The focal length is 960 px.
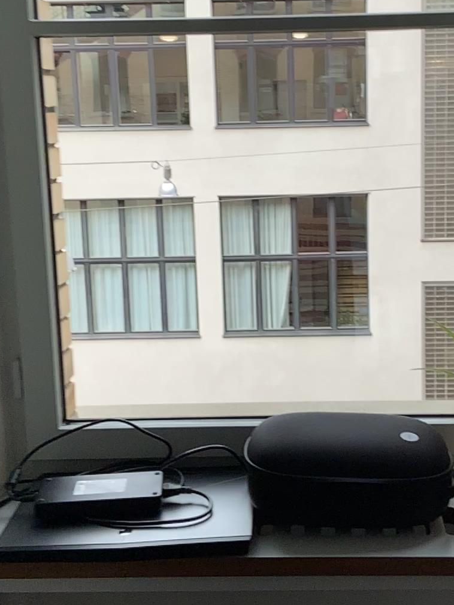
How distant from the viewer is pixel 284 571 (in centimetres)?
149

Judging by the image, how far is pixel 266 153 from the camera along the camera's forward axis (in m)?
3.49

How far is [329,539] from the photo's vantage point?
60.2 inches

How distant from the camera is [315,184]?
3482 mm

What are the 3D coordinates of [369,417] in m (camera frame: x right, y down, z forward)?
(0.23, 0.19, 1.56)

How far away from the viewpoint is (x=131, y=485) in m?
1.61

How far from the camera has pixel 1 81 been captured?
1624 millimetres

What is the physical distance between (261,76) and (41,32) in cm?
217

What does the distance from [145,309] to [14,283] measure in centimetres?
249

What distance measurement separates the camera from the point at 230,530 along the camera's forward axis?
4.89ft

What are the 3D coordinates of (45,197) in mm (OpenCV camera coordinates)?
(-311, -181, 1670)

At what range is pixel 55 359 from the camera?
1.76 meters

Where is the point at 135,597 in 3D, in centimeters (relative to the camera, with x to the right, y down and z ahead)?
(-16, 51, 170)

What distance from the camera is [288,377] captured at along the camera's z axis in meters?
3.82
